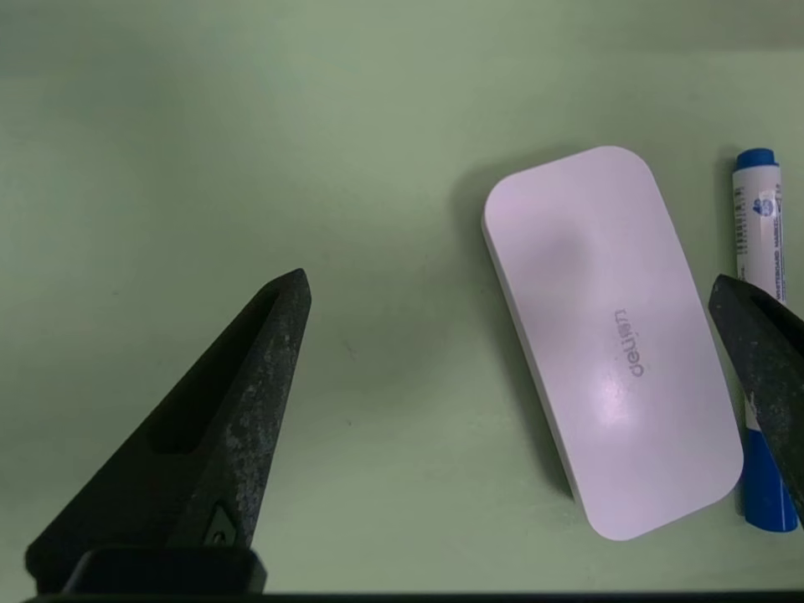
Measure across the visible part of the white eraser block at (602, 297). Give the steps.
True size ≈ 13.1 cm
Opposite edges: (555, 160), (678, 519)
Apparent size = √((678 − 555)² + (519 − 160)²) = 379 px
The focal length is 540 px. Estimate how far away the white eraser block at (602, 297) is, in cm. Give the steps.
Depth = focal length × true size / apparent size = 540 × 13.1 / 379 = 18.7 cm
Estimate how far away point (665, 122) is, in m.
0.213
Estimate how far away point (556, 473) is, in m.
0.205
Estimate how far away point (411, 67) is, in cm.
20.0
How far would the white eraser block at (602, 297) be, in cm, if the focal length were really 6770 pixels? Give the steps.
Depth = focal length × true size / apparent size = 6770 × 13.1 / 379 = 234.0 cm
